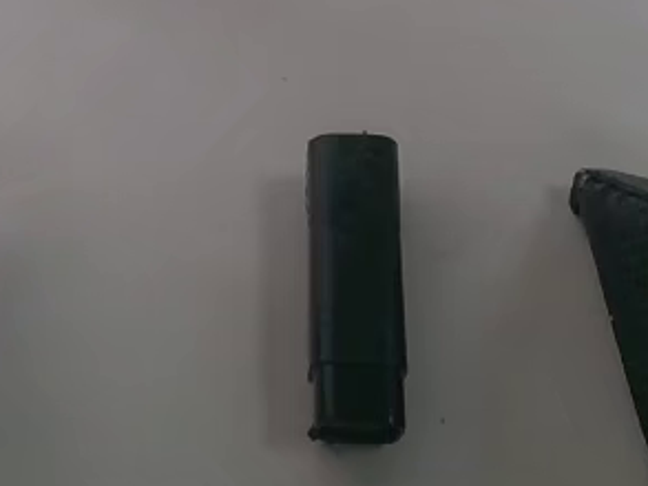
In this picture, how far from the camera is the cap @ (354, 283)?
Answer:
3.7in
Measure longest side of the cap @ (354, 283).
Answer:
1.3in
